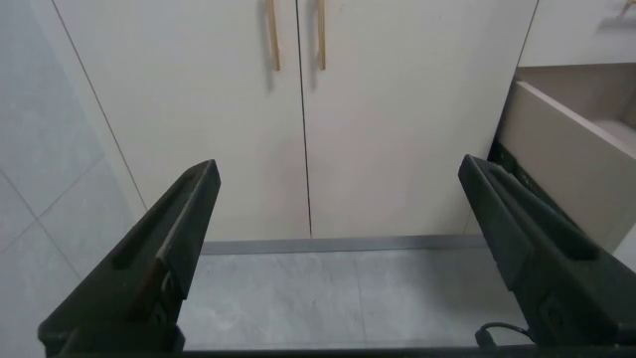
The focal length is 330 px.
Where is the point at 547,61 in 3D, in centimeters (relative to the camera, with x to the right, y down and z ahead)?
(44.6, -23.5, 61.8)

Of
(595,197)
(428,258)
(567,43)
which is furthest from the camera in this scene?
(428,258)

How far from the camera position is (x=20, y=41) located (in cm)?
50.8

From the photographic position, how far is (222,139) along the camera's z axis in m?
0.698

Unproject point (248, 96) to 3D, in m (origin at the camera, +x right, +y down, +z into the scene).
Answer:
(-0.134, -0.170, 0.642)

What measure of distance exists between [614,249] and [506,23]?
411 millimetres

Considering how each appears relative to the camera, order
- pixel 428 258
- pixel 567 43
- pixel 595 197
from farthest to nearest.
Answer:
pixel 428 258, pixel 567 43, pixel 595 197

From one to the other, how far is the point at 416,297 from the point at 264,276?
0.426m

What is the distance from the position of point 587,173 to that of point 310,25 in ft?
1.694

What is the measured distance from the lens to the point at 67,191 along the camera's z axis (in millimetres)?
591

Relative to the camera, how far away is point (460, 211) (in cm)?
85.2

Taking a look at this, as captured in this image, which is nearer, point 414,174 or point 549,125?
point 549,125

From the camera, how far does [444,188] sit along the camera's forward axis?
803 millimetres

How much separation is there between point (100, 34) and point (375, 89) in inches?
19.89

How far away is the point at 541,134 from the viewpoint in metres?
0.594

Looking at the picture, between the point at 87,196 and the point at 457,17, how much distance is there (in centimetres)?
78.1

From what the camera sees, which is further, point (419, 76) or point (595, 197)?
point (419, 76)

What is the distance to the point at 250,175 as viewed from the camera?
0.760 metres

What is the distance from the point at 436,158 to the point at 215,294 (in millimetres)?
680

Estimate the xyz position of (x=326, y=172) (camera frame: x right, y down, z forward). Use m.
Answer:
(0.023, -0.025, 0.764)

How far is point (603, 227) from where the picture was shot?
0.490 metres

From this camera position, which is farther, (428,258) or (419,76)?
(428,258)

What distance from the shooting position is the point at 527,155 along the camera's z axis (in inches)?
25.12
